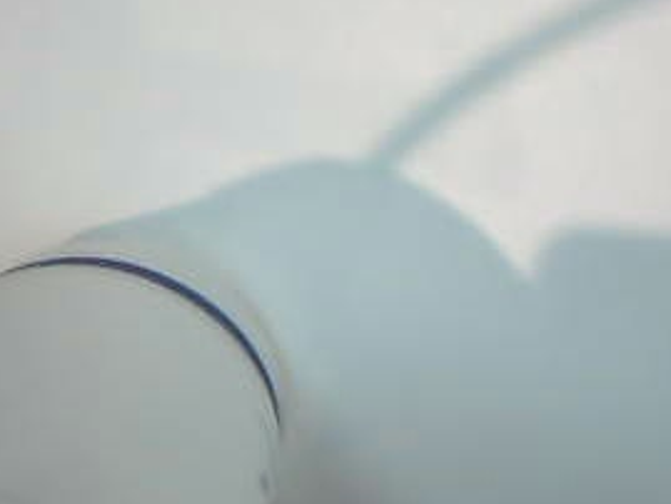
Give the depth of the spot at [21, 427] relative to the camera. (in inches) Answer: approx. 4.3 inches
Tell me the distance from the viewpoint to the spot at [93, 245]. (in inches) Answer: approx. 6.8 inches
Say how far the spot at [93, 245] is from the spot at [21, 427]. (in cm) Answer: approx. 6.5 centimeters
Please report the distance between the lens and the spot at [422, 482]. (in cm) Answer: approx. 17.4 centimeters
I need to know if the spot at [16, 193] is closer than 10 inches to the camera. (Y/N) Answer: Y
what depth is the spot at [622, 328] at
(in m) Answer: approx. 0.158 meters
